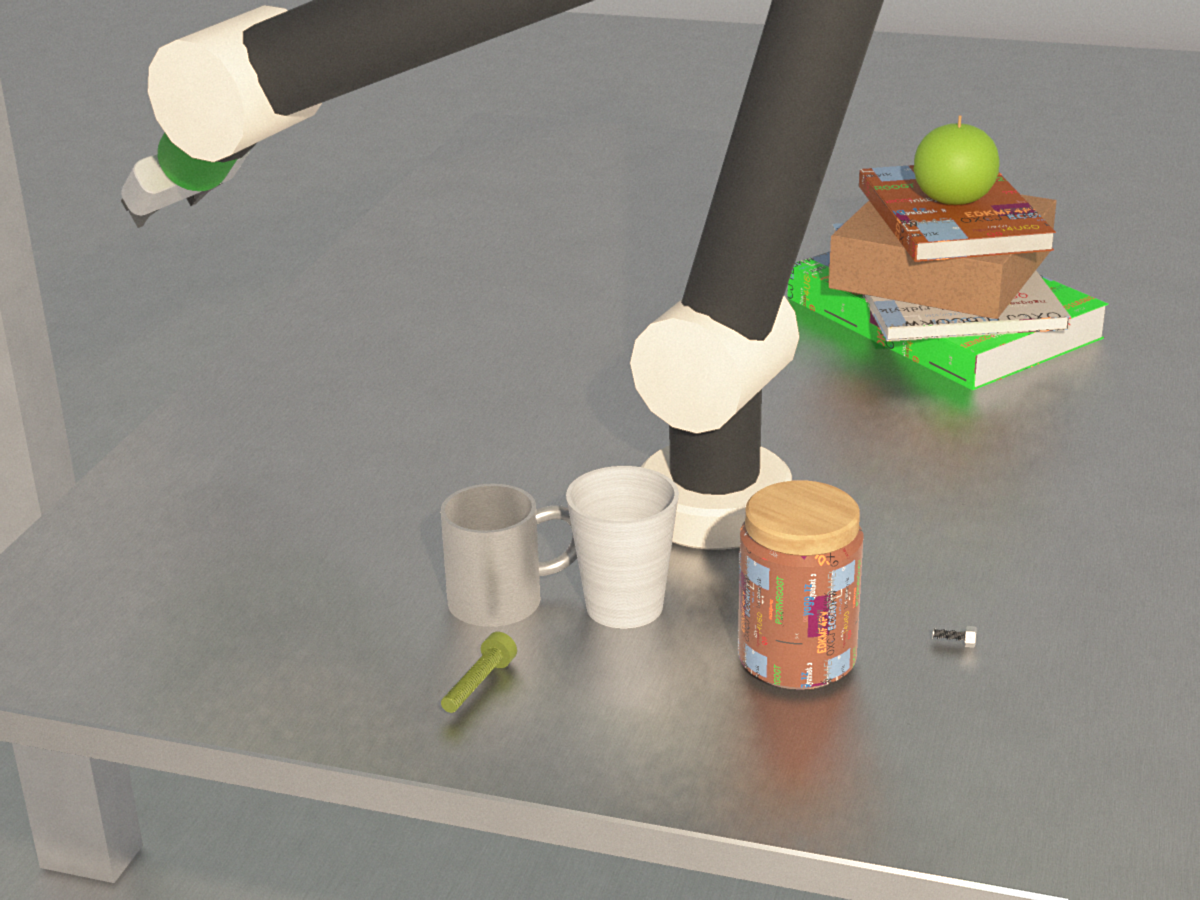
From the camera's point of view, is the cup @ 623,548 or the book @ 954,224 farther away?

book

What's the depth to the surface at 569,89, in cm? Leave out the unit.

515

Which is the more distant of the mug @ 499,558 and the surface at 1074,326?

surface at 1074,326

Guess how far the bolt @ 491,658 is from the lens. Report lengths in cm. Leave out the unit.

123

Tell me which of the surface at 627,310 and the surface at 817,776 sits nearer to the lens.

surface at 817,776

